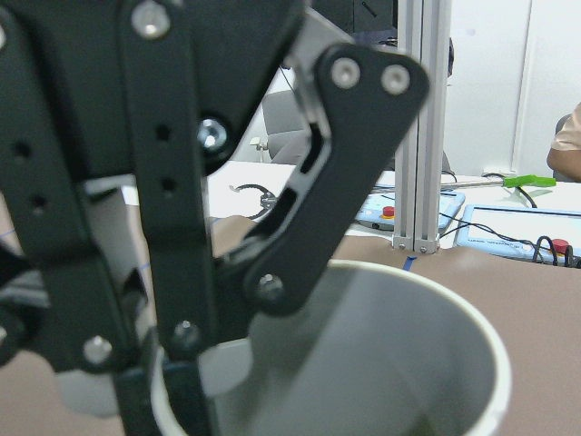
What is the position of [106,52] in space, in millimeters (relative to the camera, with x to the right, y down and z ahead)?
(-31, -28, 71)

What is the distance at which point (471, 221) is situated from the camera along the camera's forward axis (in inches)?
35.97

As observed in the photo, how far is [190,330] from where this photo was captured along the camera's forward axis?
8.7 centimetres

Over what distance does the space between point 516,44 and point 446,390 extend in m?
2.436

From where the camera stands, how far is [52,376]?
1.539 feet

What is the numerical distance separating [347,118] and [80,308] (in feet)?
0.208

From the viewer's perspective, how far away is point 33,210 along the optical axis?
7.3 centimetres

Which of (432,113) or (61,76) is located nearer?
(61,76)

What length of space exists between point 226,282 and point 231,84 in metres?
0.041

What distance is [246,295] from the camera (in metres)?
0.090

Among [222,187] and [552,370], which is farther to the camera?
[222,187]

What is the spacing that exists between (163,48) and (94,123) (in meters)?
0.018

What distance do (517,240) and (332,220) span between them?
2.722ft

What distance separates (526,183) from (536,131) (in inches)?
55.21

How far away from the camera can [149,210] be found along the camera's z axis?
78 mm

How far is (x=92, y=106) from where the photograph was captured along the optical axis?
74 millimetres

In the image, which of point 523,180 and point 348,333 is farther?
point 523,180

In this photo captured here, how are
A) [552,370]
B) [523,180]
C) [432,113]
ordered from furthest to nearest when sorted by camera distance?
1. [523,180]
2. [432,113]
3. [552,370]

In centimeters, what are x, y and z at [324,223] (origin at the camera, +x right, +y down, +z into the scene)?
(0.7, 0.2, 8.9)

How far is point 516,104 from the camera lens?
2.208 m

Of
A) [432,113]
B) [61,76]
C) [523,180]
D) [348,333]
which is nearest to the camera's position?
[61,76]

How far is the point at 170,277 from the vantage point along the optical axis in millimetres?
83

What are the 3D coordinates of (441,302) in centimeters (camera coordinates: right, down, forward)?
(4.5, 2.6, 12.7)
